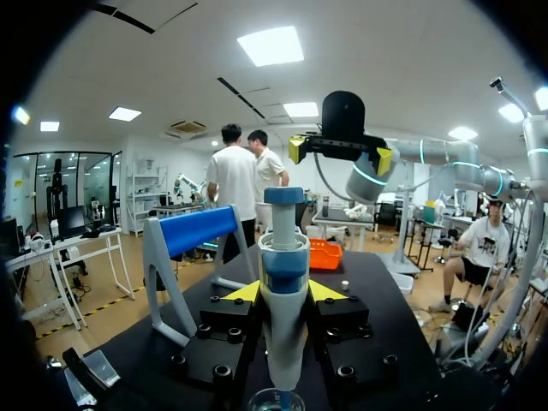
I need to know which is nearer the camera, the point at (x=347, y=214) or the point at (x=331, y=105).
point at (x=331, y=105)
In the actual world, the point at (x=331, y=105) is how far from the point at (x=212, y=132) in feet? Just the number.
15.9
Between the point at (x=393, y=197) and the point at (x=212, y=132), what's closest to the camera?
point at (x=212, y=132)
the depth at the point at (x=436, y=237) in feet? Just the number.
10.3
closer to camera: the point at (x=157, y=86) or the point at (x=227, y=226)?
point at (x=227, y=226)
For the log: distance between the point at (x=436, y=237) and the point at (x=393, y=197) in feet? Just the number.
7.0
